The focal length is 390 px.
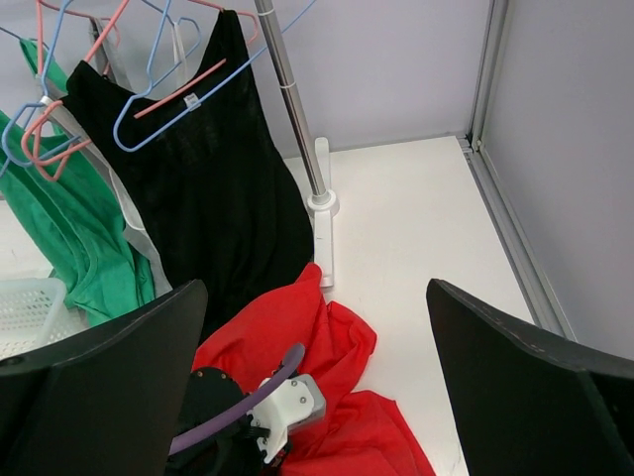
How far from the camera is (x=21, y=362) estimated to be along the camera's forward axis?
7.1 cm

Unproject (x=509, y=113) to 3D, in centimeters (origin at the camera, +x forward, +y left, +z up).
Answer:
(68.8, -34.3, 23.2)

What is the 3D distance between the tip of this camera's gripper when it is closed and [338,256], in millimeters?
501

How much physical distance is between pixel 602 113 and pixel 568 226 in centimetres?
16.1

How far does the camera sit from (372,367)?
520 mm

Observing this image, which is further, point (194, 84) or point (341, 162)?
point (341, 162)

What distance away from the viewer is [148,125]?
1.491 feet

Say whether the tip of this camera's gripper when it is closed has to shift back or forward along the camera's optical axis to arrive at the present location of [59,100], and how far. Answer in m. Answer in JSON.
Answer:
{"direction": "forward", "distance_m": 0.221}

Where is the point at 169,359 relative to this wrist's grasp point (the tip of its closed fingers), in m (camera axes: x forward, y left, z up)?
(-0.035, 0.043, -0.017)

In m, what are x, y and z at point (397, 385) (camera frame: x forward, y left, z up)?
(0.500, -0.103, -0.184)

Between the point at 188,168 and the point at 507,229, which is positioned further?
the point at 507,229

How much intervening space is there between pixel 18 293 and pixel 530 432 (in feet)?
2.329

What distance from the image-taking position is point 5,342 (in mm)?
633

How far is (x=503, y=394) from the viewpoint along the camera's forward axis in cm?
8.9

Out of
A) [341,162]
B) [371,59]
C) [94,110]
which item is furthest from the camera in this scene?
[341,162]

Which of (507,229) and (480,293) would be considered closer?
(480,293)

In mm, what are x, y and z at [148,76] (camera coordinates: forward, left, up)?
(713, 317, 309)

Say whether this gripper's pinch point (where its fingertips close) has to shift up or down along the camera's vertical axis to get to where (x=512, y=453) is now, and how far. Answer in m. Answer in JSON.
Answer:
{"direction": "down", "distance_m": 0.029}

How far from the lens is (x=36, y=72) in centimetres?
57.9

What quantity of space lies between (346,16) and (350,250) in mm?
399

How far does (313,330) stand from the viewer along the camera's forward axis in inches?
21.17

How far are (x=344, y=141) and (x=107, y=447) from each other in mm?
815

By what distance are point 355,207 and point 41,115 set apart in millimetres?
486

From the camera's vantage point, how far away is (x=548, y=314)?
0.544m

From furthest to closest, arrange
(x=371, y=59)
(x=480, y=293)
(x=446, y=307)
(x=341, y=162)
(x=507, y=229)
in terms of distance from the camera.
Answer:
(x=341, y=162), (x=371, y=59), (x=507, y=229), (x=480, y=293), (x=446, y=307)

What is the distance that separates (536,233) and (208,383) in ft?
1.895

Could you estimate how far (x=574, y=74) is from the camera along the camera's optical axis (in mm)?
489
